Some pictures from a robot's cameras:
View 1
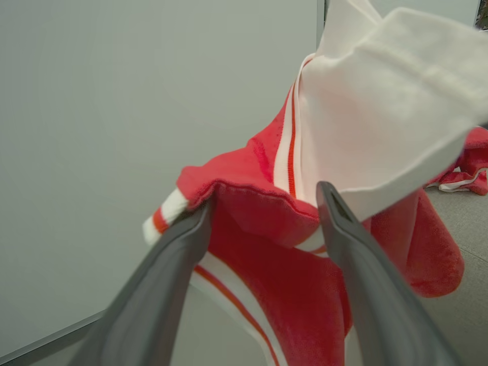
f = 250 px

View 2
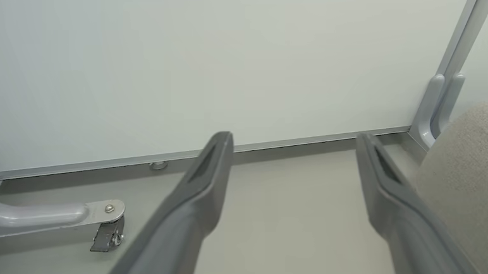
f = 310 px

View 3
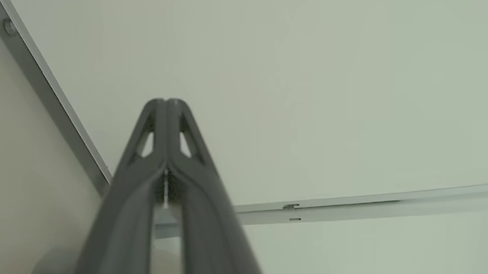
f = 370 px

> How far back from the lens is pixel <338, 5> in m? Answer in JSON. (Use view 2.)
{"result_m": 0.534}
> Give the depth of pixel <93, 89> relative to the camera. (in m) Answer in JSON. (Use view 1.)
{"result_m": 0.438}
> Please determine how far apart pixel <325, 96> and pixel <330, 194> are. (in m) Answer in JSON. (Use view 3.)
{"result_m": 0.267}
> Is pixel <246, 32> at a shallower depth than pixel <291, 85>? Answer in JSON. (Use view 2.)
{"result": true}
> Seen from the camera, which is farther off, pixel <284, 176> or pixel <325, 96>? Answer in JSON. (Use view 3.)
{"result": "pixel <284, 176>"}
